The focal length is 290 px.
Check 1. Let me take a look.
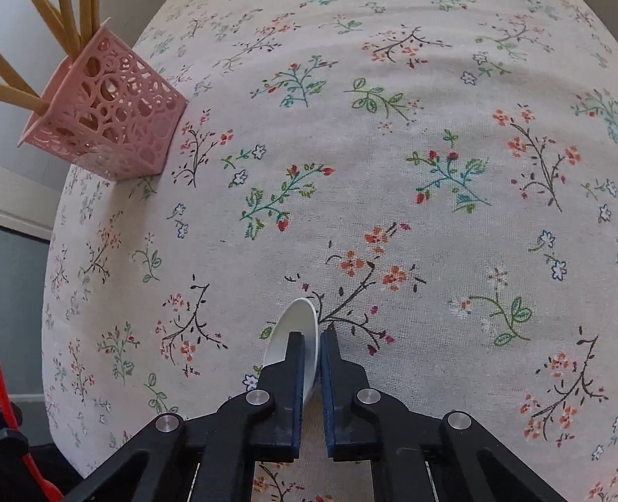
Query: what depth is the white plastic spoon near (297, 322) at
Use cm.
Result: 11.2
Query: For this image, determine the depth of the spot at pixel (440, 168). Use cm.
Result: 12.0
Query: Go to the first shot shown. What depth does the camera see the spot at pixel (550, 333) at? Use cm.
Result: 8.9
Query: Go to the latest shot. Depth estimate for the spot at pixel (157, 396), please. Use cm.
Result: 14.6
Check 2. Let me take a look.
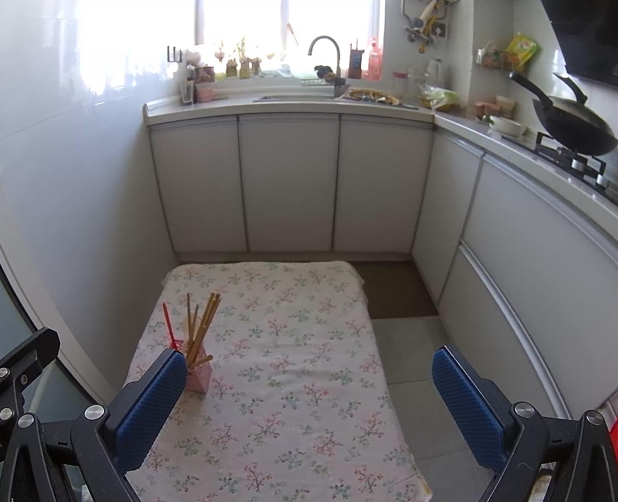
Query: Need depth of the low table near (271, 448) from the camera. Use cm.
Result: 44.4
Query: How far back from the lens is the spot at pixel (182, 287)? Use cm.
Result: 80.4
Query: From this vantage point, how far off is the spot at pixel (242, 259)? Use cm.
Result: 136.9
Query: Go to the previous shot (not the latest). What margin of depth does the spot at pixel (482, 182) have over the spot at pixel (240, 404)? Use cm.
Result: 5.1
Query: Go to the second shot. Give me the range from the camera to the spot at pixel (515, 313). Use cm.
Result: 59.7
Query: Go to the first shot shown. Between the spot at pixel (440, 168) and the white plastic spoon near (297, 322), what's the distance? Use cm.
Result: 9.2
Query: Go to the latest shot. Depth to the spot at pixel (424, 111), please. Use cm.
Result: 102.2
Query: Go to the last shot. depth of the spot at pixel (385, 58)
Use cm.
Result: 131.3
